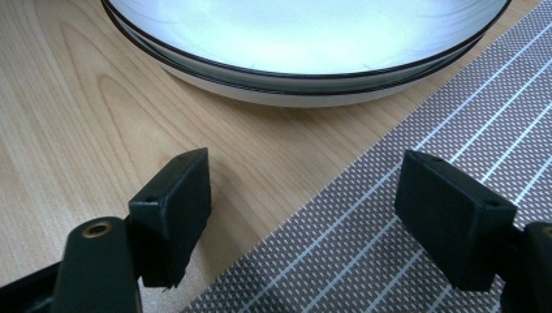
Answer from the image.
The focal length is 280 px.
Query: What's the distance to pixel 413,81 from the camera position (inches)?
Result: 3.7 inches
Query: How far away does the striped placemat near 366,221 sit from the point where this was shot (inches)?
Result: 4.0 inches
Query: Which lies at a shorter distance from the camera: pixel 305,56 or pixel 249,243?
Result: pixel 249,243
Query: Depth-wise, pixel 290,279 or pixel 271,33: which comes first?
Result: pixel 290,279
